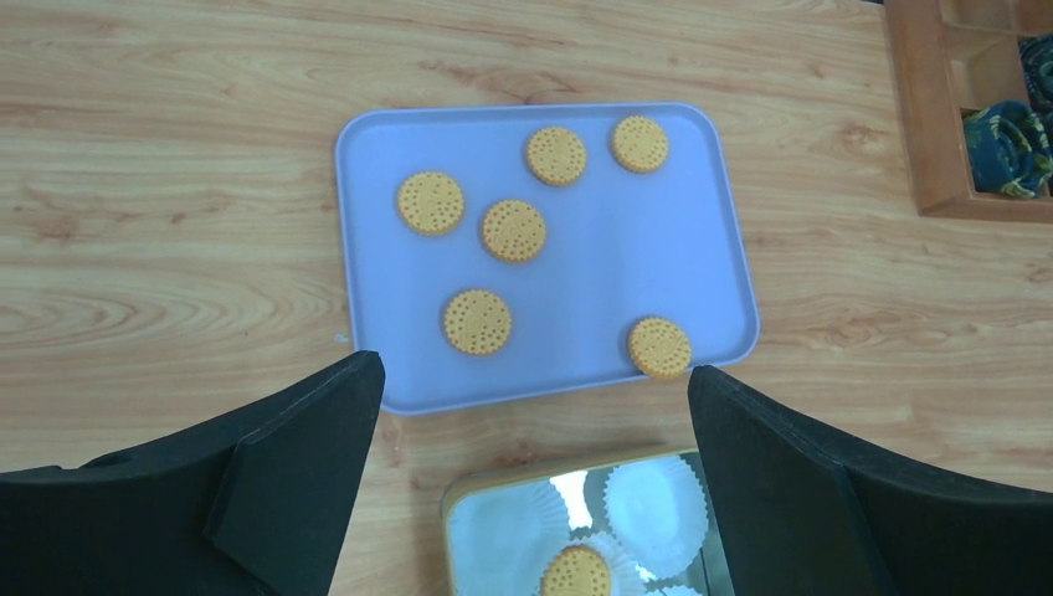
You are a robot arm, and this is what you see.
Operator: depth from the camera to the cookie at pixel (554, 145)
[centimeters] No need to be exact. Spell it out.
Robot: forty-two centimetres
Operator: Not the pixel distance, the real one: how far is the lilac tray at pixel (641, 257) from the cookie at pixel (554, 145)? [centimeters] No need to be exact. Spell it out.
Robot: eleven centimetres
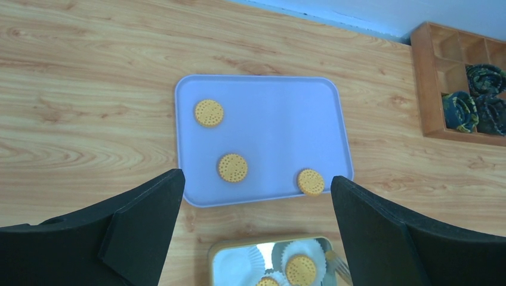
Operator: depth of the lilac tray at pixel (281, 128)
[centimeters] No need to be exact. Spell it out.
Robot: forty-seven centimetres
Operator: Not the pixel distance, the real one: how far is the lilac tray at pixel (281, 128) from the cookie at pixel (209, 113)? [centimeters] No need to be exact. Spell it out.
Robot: thirteen centimetres
